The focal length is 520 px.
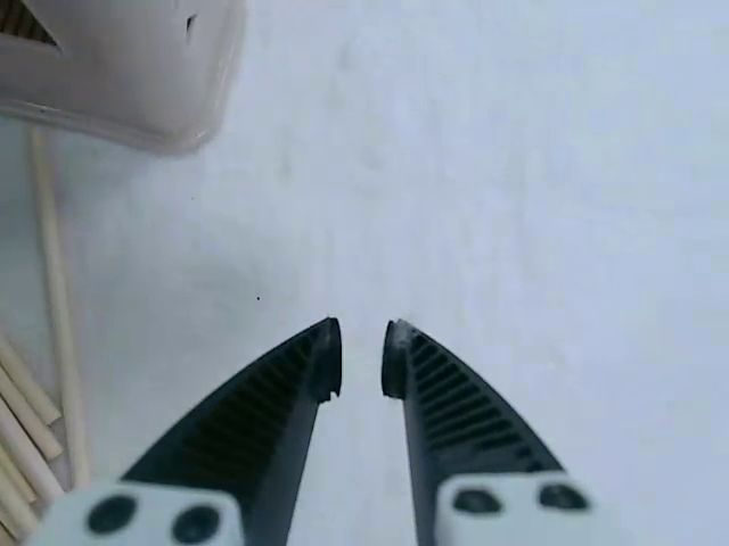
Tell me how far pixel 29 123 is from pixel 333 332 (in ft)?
0.462

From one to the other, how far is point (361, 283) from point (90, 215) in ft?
0.328

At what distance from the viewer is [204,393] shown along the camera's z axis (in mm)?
181

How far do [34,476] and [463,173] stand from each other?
7.27 inches

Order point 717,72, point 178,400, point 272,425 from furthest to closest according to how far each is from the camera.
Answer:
point 717,72
point 178,400
point 272,425

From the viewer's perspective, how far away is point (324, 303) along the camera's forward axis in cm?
19.0

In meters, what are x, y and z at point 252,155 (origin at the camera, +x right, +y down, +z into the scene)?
(-0.040, -0.042, 0.195)

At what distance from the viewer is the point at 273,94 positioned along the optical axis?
0.654 feet

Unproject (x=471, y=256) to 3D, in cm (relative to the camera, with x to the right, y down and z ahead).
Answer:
(4.4, -0.3, 19.9)

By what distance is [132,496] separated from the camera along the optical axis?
0.251 feet

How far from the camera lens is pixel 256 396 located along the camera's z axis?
0.105 meters

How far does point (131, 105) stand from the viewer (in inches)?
6.32

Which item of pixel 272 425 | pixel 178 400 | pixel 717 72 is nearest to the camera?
pixel 272 425

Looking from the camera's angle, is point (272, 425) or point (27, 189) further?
point (27, 189)

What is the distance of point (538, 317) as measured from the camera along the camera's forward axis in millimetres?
199

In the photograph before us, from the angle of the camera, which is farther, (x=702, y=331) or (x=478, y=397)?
(x=702, y=331)

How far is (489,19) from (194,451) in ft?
0.661

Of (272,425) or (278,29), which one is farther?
(278,29)

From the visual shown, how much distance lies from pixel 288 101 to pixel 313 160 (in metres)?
0.025

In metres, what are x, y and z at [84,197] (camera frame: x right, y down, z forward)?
(-0.097, -0.024, 0.185)

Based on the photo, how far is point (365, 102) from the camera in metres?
0.203

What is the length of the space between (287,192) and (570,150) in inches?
4.53

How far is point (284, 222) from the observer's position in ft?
0.632
